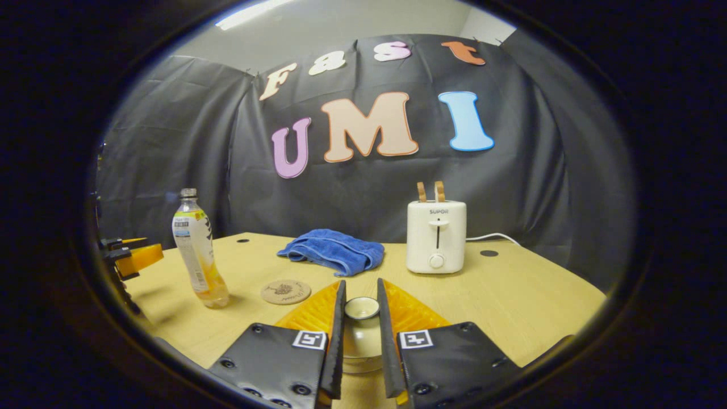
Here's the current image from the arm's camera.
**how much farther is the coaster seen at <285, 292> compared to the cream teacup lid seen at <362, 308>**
~172 millimetres

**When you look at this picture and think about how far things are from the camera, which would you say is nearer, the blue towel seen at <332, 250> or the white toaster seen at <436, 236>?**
The white toaster

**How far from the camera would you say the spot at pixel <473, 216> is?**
~561 millimetres

